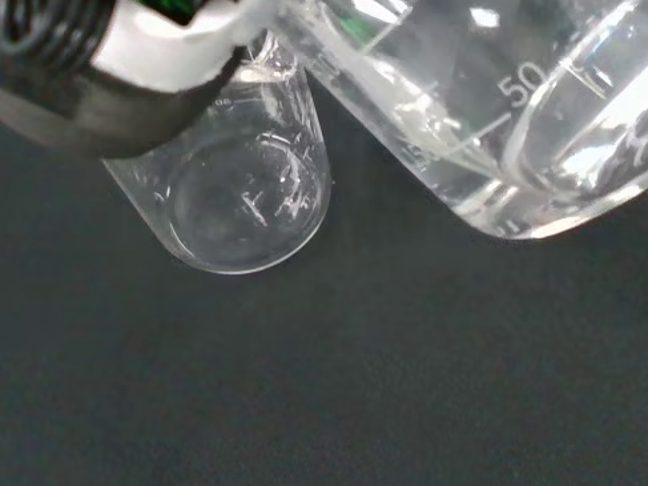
Prompt: If I'm looking through this camera, how far away is point column 276, row 225?
Options: 27.9 cm | 18.9 cm
Response: 27.9 cm

Prompt: If I'm looking through this camera, how far away is point column 317, row 436?
Options: 43.1 cm | 24.5 cm
Response: 24.5 cm

Prompt: If I'm looking through this camera, how far away is point column 225, row 450?
Options: 16.6 cm | 24.6 cm
Response: 24.6 cm

Prompt: If I'm looking through this camera, how far away is point column 261, row 256?
Options: 10.7 cm | 44.2 cm | 17.1 cm | 27.5 cm
Response: 27.5 cm

